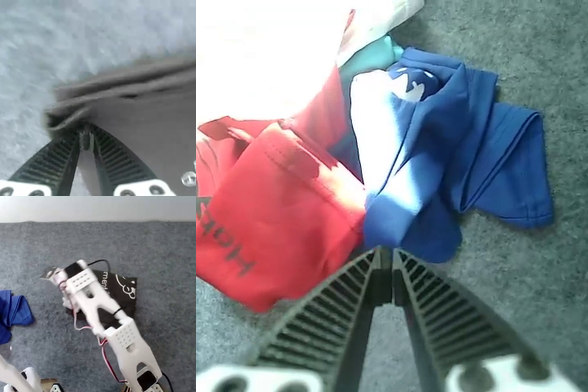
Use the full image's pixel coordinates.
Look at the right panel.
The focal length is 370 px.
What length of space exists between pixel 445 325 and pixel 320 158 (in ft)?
0.55

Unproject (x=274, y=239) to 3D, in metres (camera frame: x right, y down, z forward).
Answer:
(-0.075, 0.028, 0.242)

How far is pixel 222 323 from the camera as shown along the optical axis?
1.041 feet

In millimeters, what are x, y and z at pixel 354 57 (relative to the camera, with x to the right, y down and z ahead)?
(-27, -98, 264)

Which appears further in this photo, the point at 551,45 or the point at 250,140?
the point at 551,45

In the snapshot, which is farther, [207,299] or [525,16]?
[207,299]

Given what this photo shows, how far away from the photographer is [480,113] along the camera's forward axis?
0.899 ft

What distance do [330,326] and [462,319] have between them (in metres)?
0.03

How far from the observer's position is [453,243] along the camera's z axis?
0.896ft

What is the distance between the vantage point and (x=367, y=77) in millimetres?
230

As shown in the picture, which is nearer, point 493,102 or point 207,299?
point 493,102

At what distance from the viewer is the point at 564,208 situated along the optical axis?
27.1 cm

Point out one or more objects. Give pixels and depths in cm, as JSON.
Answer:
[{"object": "white shirt", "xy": [258, 57], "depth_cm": 21.0}, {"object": "red shirt", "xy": [274, 220], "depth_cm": 23.8}, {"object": "blue shirt", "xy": [480, 163], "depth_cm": 27.2}]

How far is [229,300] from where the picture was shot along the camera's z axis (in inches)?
12.54

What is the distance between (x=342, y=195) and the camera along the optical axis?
0.25 meters

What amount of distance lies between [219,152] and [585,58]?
274 millimetres

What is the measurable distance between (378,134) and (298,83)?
0.186ft

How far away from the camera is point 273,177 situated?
229 millimetres
